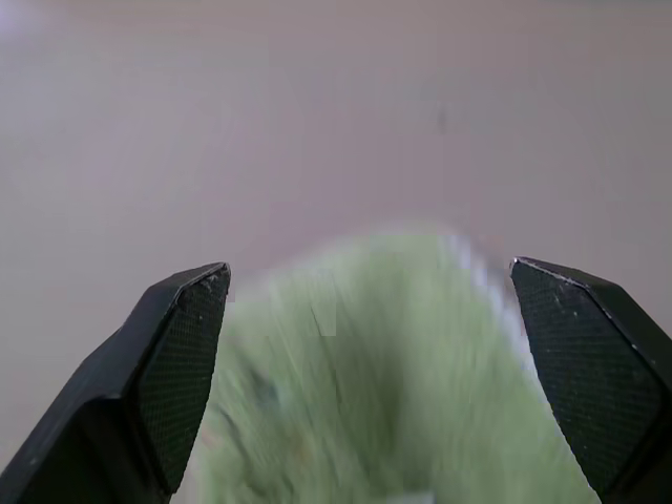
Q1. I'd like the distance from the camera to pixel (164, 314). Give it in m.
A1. Depth: 0.069 meters.

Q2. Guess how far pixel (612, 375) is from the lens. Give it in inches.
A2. 2.6 inches, roughly.

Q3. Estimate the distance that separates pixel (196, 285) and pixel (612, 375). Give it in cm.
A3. Close to 7.5 centimeters.

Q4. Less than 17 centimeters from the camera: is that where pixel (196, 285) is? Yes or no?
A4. yes

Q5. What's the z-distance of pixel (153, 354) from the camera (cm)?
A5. 6.3 centimeters.

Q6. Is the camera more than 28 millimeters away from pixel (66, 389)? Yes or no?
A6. yes

